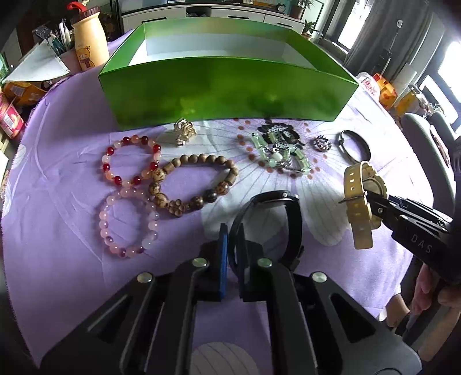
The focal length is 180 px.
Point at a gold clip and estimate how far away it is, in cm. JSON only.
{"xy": [184, 131], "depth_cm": 15.2}
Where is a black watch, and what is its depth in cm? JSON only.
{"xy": [277, 222], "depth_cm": 14.1}
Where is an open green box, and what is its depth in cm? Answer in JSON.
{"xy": [228, 89], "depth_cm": 14.5}
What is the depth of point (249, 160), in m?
0.163
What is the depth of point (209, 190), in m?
0.138
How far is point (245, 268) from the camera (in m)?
0.073
